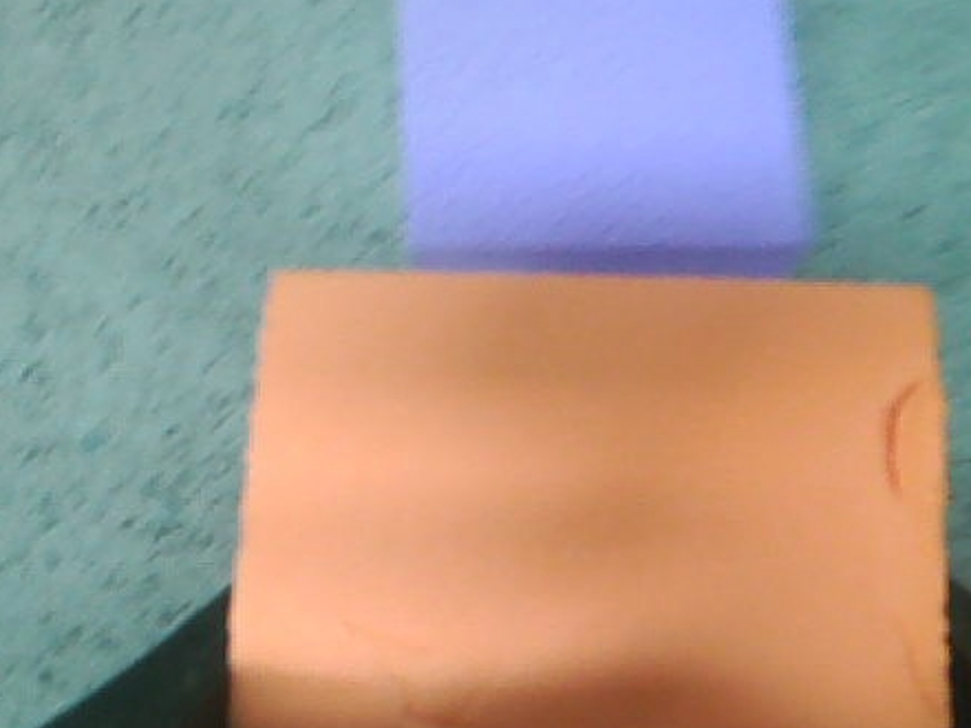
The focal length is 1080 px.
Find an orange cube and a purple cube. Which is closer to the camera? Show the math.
Orange cube: pixel (585, 612), depth ≈ 8.8 cm
Purple cube: pixel (596, 84), depth ≈ 16.8 cm
Compare the depths: 8.8 < 16.8
Closer: orange cube
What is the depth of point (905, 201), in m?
0.232
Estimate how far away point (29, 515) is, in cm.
20.6
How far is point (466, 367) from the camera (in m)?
0.091
